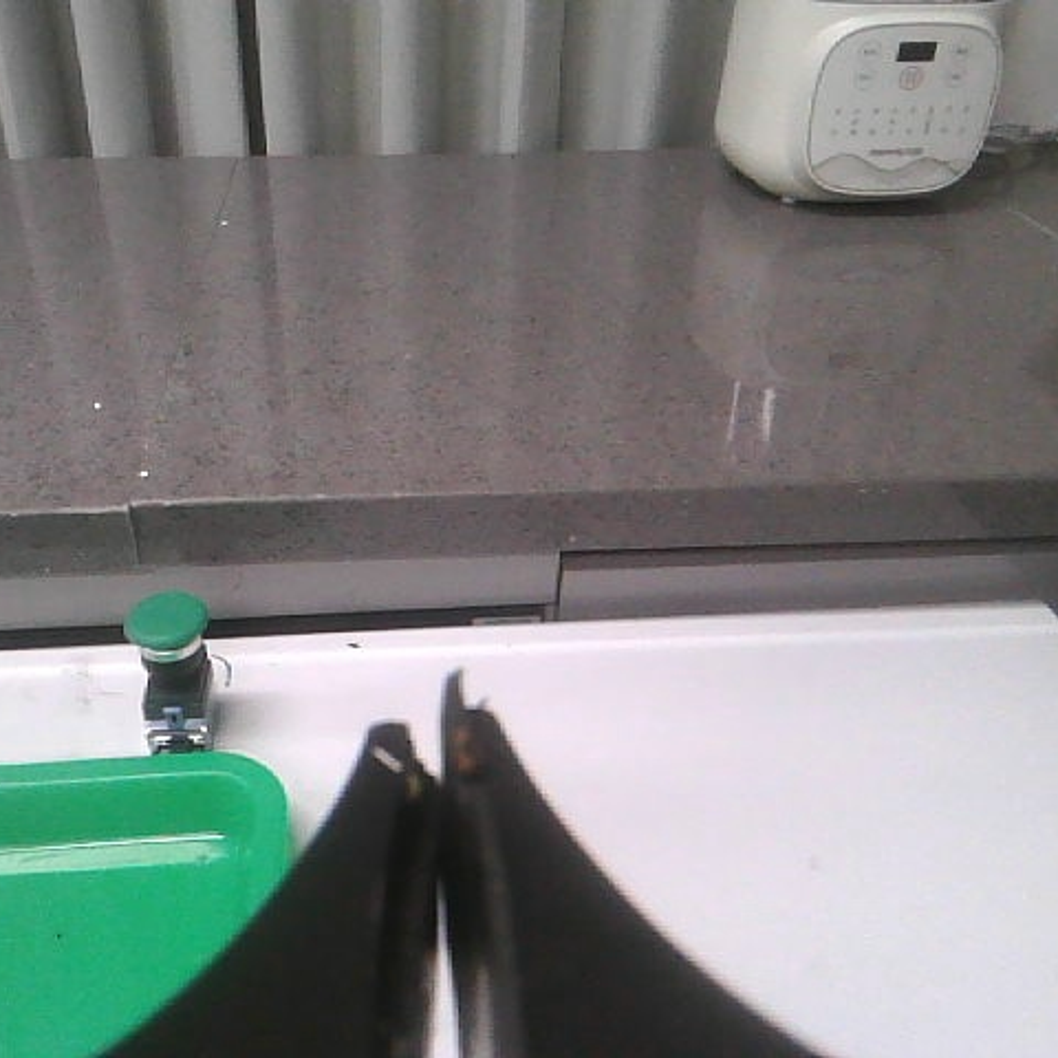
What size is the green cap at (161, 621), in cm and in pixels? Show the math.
Real size ~ 3.8 cm
Opposite edges: (124, 621), (206, 621)
Apparent size = 206 - 124 = 82 px
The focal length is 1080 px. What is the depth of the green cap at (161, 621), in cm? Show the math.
Distance = focal length * real size / apparent size = 1080 * 3.8 / 82 = 50.0 cm
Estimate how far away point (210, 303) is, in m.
0.78
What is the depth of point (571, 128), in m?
1.13
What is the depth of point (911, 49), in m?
0.85
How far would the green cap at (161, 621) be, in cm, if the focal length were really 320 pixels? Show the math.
Distance = focal length * real size / apparent size = 320 * 3.8 / 82 = 14.8 cm
